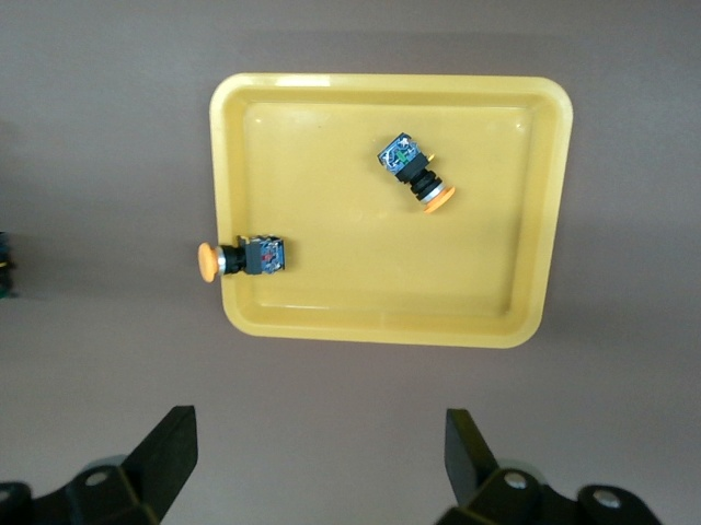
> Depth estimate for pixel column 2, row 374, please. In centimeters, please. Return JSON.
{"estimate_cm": 53.1}
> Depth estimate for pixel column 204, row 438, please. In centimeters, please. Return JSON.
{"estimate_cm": 53.6}
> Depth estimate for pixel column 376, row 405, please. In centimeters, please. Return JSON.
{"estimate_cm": 50.6}
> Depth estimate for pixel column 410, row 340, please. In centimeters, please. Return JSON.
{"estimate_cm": 45.7}
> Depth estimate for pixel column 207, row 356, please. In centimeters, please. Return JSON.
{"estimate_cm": 50.3}
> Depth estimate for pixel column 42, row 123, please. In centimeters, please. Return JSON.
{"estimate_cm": 43.9}
